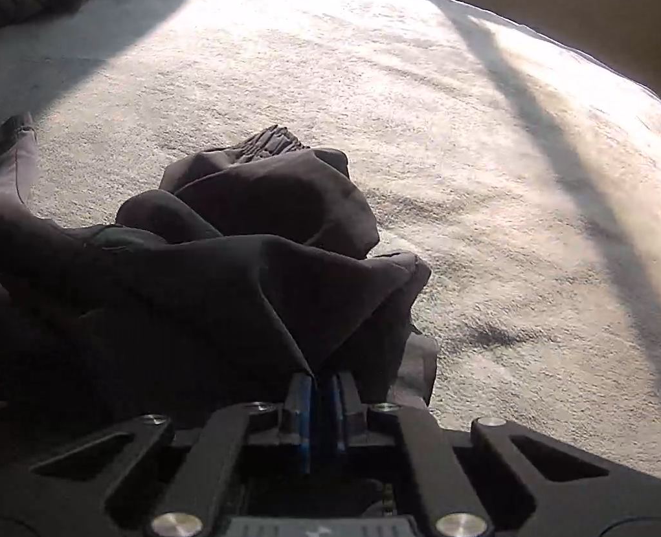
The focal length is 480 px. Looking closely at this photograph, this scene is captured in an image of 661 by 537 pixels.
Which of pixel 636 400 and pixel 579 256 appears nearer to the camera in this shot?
pixel 636 400

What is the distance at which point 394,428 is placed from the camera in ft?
0.291

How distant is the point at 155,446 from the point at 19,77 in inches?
20.71

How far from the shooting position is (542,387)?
11.62 inches

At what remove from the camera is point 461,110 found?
1.722ft

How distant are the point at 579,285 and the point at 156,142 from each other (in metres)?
0.376

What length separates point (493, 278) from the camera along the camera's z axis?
0.351 meters

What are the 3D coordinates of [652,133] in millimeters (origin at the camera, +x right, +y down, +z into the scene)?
(556, -235, 675)

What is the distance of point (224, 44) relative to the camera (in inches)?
20.81

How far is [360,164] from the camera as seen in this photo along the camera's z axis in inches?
16.18

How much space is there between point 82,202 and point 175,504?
1.041ft

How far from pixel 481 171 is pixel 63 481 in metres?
0.447

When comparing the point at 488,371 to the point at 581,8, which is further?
the point at 581,8

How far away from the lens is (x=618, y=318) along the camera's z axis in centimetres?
35.3

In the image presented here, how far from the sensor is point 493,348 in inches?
12.12

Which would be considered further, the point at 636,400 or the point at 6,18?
the point at 6,18

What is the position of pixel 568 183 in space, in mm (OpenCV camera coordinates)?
(260, -93, 476)

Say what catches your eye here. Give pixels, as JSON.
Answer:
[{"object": "trousers", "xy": [213, 275]}]
